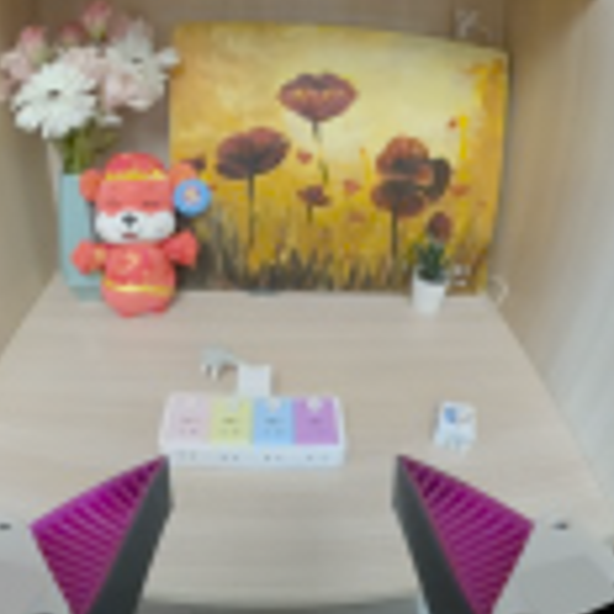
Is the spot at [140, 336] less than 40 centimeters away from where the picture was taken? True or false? false
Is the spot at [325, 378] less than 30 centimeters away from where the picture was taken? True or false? false
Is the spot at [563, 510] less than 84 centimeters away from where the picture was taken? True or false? true
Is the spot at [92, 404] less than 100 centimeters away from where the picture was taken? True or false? true
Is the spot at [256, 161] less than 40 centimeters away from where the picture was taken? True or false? false
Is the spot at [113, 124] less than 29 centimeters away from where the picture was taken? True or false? false
